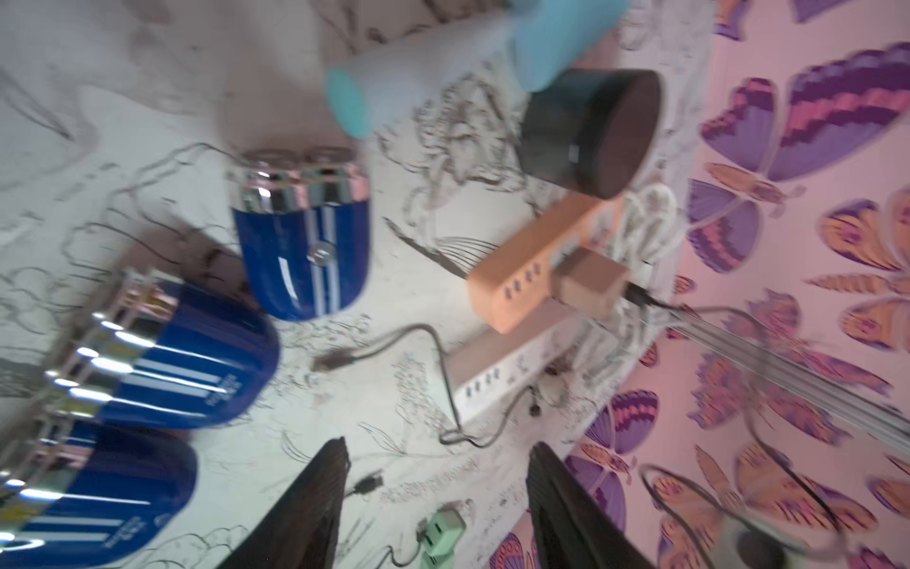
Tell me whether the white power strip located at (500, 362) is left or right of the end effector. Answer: right
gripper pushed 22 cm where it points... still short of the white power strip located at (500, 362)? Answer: no
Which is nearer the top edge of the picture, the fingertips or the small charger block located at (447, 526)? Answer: the fingertips
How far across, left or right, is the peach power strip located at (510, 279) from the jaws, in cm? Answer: right: 5.1 cm
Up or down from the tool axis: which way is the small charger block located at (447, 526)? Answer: down
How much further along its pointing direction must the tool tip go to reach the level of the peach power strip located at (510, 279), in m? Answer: 0.145 m
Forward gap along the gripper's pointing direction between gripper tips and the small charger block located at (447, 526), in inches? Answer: 6.2 in
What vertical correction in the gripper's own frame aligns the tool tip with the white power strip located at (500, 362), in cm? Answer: down: 9.5 cm
